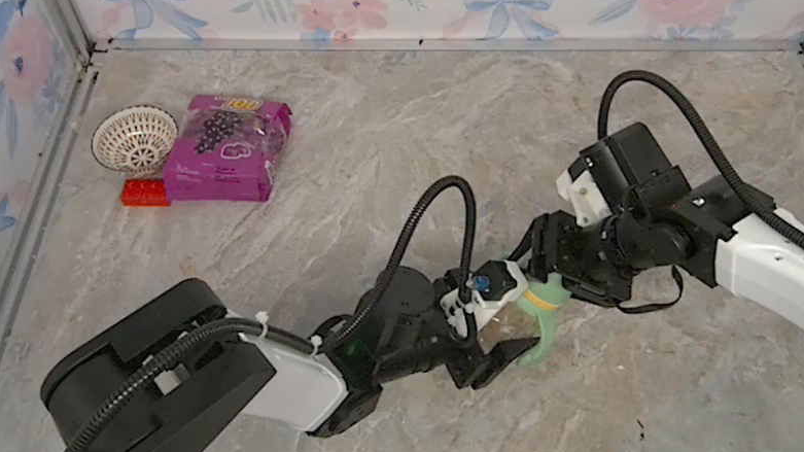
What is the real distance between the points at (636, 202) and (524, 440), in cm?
35.2
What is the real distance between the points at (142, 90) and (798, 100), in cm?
100.7
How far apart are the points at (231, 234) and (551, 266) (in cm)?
46.9
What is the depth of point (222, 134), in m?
1.036
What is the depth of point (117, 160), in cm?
106.8
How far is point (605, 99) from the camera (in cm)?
76.6
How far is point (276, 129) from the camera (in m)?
1.066
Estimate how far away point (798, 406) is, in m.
0.880
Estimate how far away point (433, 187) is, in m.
0.667
